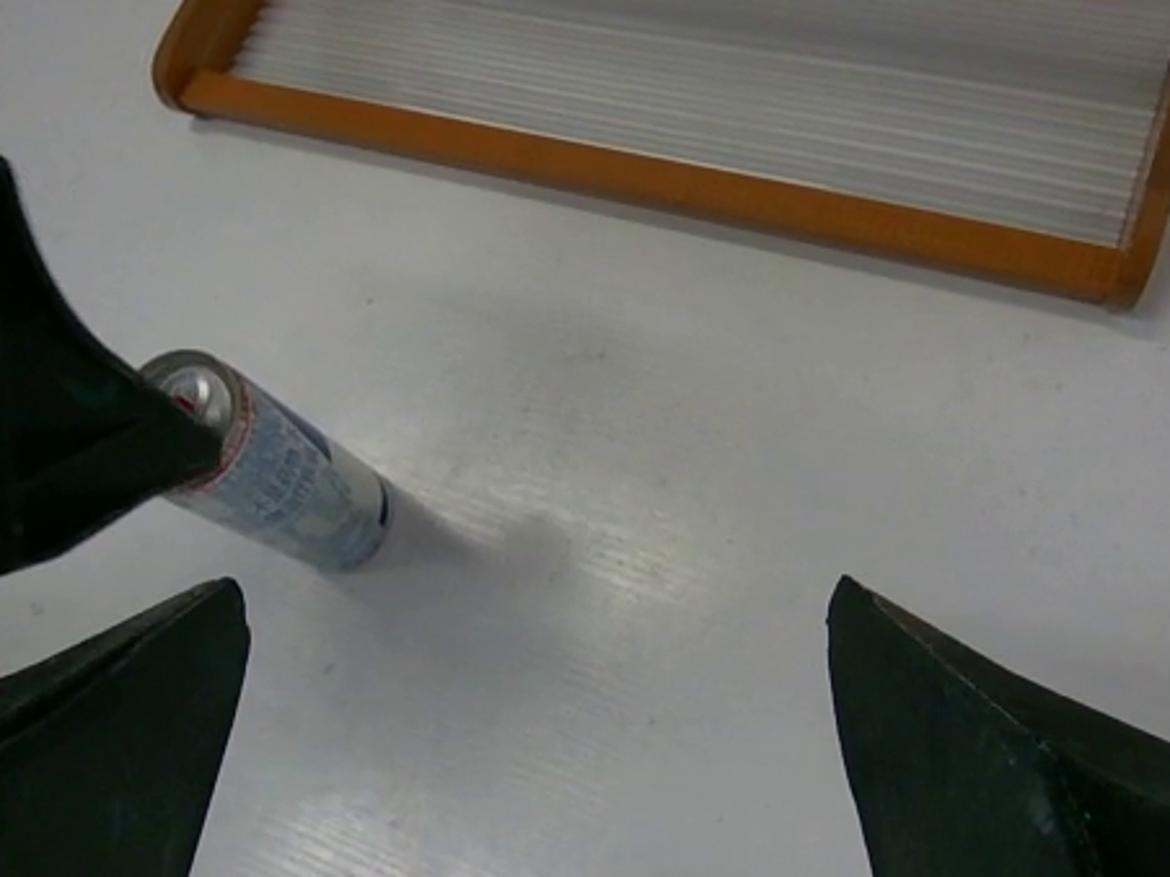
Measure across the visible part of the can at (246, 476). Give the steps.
True size: about 4.9 cm
Edge pixels: (214, 521), (294, 413)
Apparent size = sqrt((294 - 214)^2 + (521 - 413)^2) = 134 px
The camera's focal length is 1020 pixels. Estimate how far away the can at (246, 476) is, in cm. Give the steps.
Depth = focal length * true size / apparent size = 1020 * 4.9 / 134 = 37.3 cm
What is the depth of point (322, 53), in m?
0.558
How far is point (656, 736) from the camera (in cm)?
40.8
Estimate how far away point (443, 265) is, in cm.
49.8
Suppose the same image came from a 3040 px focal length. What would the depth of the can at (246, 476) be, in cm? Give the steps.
Depth = focal length * true size / apparent size = 3040 * 4.9 / 134 = 111.2 cm
